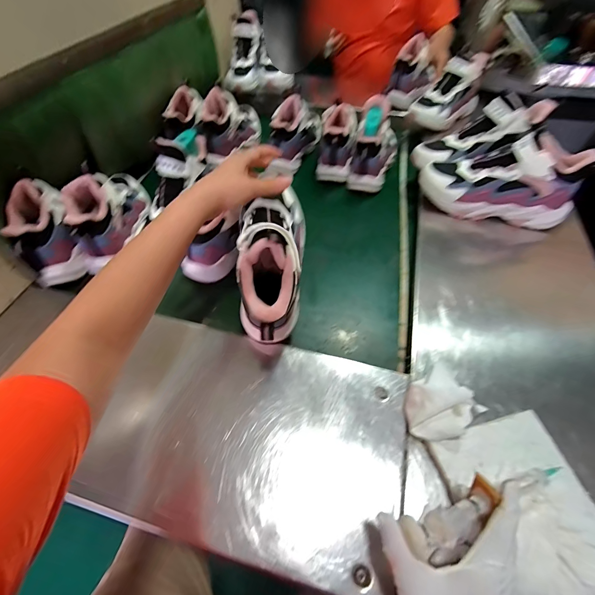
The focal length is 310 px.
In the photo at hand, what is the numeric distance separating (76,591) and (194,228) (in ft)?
1.925

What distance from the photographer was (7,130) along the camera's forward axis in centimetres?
41.8

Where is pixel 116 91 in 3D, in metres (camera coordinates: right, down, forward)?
(-0.339, -0.386, 0.572)

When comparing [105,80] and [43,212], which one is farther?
[105,80]

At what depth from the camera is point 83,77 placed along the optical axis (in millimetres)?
510

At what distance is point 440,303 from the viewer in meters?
0.742

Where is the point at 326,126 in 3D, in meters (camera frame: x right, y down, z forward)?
(0.065, -0.382, 0.683)

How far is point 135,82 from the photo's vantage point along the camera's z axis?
610 mm

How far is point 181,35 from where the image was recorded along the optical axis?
723mm

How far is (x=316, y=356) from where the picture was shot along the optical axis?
430 millimetres

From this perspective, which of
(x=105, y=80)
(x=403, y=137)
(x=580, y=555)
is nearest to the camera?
(x=580, y=555)

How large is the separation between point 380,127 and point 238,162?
0.405 metres

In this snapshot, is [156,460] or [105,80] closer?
[156,460]

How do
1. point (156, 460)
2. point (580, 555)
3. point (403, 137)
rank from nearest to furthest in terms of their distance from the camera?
point (580, 555)
point (156, 460)
point (403, 137)

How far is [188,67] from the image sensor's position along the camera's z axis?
773 mm

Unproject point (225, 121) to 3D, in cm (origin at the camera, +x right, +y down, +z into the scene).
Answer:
(-16.3, -40.0, 69.5)

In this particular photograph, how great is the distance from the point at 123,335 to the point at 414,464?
337mm

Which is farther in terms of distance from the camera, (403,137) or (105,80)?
(403,137)

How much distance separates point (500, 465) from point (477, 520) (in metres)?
0.084

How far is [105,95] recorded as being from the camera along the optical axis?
0.555 m

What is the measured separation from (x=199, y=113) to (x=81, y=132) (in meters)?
0.257

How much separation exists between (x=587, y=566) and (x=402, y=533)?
181mm

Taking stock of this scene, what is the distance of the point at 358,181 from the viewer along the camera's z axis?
68.9 centimetres
